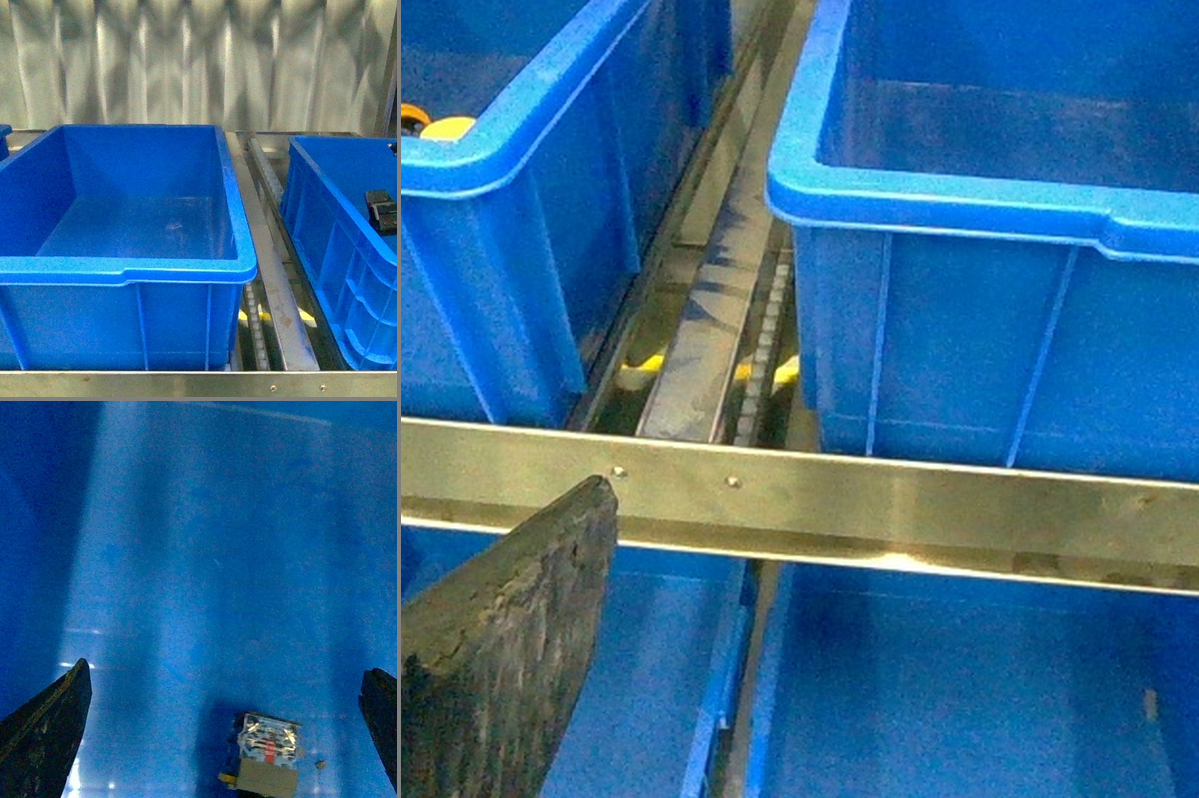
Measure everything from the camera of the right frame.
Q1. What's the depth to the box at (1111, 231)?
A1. 252 mm

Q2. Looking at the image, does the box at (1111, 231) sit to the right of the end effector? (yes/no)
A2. yes

